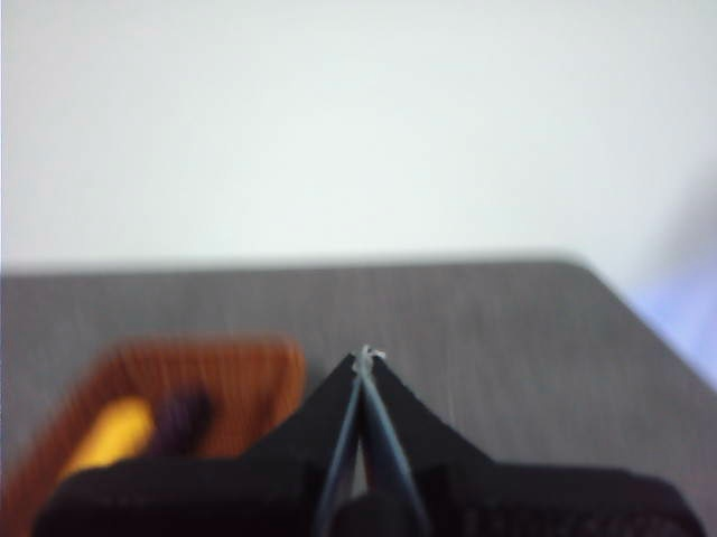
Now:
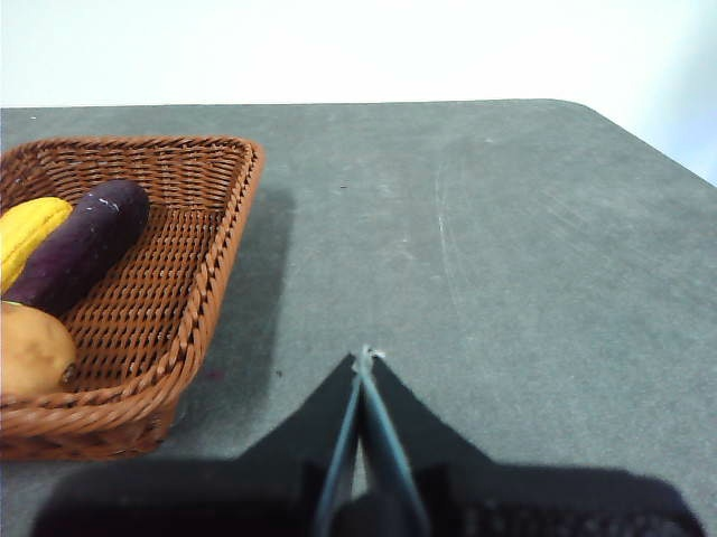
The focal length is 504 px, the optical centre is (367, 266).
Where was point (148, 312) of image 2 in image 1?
hidden
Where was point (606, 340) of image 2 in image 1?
out of view
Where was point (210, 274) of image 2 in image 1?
hidden
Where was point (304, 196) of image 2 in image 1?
hidden
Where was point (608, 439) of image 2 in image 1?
out of view
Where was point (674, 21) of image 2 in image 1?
[670, 187]
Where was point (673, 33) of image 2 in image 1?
[670, 196]
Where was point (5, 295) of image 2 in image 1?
hidden
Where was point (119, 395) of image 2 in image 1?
out of view
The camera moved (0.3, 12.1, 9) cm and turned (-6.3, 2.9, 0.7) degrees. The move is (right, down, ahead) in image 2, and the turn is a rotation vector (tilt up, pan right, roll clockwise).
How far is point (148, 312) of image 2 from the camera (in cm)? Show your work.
Same point in image 1: hidden, so can't triangulate
Estimated depth ≈ 31.7 cm
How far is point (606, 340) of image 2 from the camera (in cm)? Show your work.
Same point in image 1: out of view, so can't triangulate
Estimated depth ≈ 32.0 cm
